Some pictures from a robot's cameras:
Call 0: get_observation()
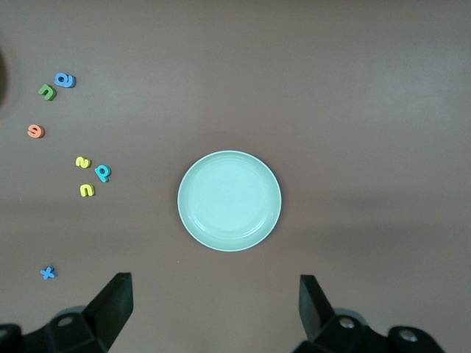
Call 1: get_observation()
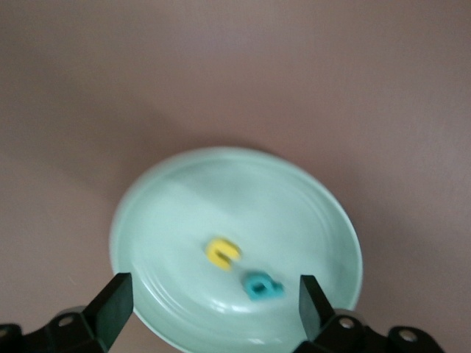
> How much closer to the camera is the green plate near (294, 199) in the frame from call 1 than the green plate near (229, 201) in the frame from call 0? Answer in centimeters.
35 cm
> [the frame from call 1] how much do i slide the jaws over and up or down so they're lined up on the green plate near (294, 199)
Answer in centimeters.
right: 6 cm and up: 4 cm
